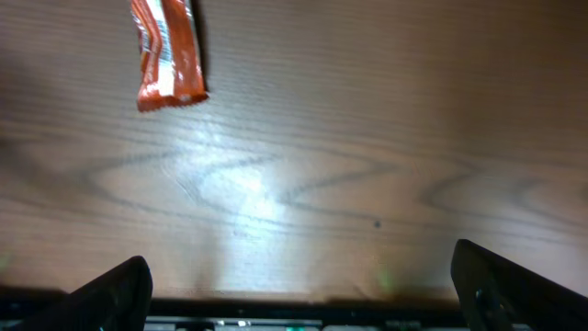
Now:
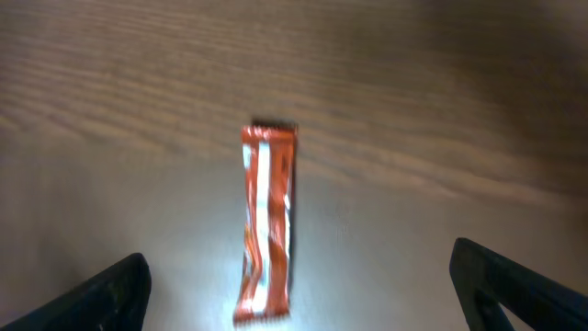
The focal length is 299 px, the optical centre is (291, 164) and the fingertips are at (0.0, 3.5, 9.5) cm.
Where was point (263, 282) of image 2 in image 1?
[164, 55]
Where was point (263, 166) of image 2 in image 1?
out of view
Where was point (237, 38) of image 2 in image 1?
out of view
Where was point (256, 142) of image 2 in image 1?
out of view
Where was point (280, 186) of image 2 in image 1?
out of view
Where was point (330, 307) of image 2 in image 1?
[254, 88]
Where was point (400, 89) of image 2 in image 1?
out of view
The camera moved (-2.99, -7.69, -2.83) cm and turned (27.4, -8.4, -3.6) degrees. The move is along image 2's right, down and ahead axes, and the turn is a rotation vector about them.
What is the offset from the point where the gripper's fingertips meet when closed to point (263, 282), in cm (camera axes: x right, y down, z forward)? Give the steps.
Same point in image 1: (164, 55)
Lens distortion: small
Without the rotation = (164, 55) rotated by (-27.4, 8.4, 3.6) degrees = (221, 199)
Disparity in y = 199 - 282 = -83 px
Pixels from centre = 199 - 164 = 35 px
Depth = (focal length * move down - pixels from centre * move ahead) / disparity = (299 * (-7.69) - 35 * (-2.83)) / (-83) = (-2299.31 - (-99.05)) / (-83) = -2200.26 / (-83) = 26.5 cm
Right of the camera = (x - centre x) * depth / focal length = (263 - 291) * 26.5 / 299 = -2.5 cm
Down from the camera = (y - centre y) * depth / focal length = (282 - 164) * 26.5 / 299 = 10.5 cm
From the fingertips = (right, down, depth) - fingertips = (-2.5, 10.5, 26.5) - (0.0, 3.5, 9.5) = (-2.5, 7.0, 17.0) cm
If I closed now, would that point be between the fingertips? no
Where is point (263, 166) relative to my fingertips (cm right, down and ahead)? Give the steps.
Same point in image 1: out of view, so can't triangulate
Estimated depth: about 26.8 cm
Right of the camera = (x - centre x) * depth / focal length = (263 - 291) * 26.8 / 299 = -2.5 cm
Down from the camera = (y - centre y) * depth / focal length = (166 - 164) * 26.8 / 299 = 0.2 cm
From the fingertips = (right, down, depth) - fingertips = (-2.5, 0.2, 26.8) - (0.0, 3.5, 9.5) = (-2.5, -3.3, 17.3) cm
If I closed now, would that point be between the fingertips? no
